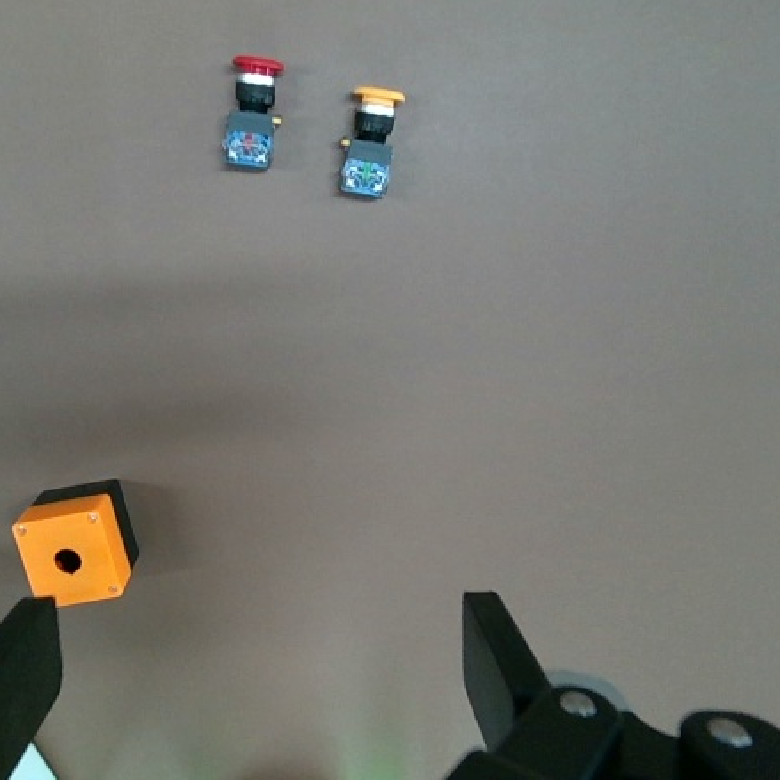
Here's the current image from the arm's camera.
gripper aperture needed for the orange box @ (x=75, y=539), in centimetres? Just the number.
8.9
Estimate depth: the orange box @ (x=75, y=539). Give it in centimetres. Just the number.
54.0
